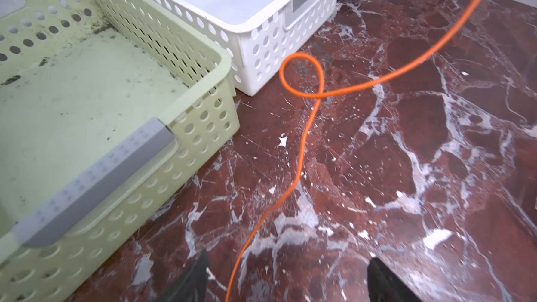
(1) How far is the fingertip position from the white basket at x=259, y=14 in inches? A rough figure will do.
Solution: roughly 7 in
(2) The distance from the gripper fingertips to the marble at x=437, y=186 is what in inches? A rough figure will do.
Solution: roughly 7 in
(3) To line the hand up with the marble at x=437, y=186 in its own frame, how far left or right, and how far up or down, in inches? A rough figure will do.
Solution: right 6 in and down 1 in
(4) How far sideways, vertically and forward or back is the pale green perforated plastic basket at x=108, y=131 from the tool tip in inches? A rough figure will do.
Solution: left 7 in, up 0 in and forward 6 in
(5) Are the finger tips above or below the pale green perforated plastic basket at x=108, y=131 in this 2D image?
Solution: below
